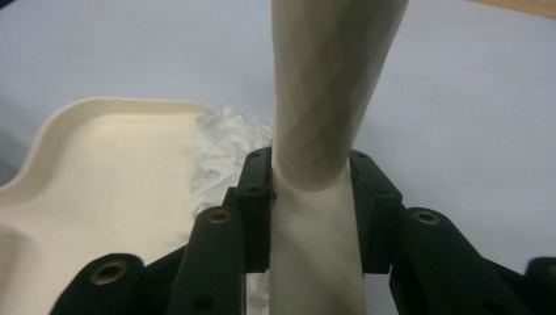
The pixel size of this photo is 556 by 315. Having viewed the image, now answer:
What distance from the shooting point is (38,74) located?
0.263m

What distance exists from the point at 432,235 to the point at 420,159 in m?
0.148

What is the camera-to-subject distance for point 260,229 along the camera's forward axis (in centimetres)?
7.9

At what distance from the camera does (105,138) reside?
22.0cm

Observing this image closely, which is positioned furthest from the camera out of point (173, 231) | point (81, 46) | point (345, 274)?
point (81, 46)

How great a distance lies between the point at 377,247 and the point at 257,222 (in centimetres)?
3.4

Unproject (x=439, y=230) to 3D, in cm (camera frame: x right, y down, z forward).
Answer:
(3.8, 1.7, 6.6)

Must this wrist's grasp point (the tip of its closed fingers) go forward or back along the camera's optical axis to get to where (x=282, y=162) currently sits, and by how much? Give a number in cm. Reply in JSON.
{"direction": "back", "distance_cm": 2.7}

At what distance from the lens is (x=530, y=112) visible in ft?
0.689

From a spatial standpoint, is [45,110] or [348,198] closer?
[348,198]

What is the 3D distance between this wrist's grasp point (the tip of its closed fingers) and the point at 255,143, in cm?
9.9

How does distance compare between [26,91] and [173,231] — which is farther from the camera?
[26,91]

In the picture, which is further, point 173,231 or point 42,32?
point 42,32

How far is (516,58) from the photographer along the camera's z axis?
0.778 ft

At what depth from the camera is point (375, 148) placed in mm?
203

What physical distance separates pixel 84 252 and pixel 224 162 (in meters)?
0.104

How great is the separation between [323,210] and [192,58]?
22.6cm

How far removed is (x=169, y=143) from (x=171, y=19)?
15.8 cm

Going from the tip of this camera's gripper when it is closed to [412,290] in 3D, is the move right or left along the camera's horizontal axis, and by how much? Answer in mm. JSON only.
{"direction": "right", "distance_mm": 21}

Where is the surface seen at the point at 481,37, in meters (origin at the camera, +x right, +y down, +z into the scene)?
(0.182, -0.107, 0.252)

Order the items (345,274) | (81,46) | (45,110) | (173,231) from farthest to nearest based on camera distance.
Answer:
(81,46)
(45,110)
(173,231)
(345,274)

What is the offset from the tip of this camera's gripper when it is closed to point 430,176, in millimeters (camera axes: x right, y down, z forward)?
(94, 6, 77)

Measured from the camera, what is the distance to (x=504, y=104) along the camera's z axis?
215mm

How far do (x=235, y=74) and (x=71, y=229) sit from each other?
16.7cm

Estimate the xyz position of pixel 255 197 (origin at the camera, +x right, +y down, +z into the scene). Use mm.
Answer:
(-6, 11, 77)

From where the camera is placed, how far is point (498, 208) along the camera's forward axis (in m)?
0.177

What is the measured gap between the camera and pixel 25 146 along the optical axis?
0.223 m
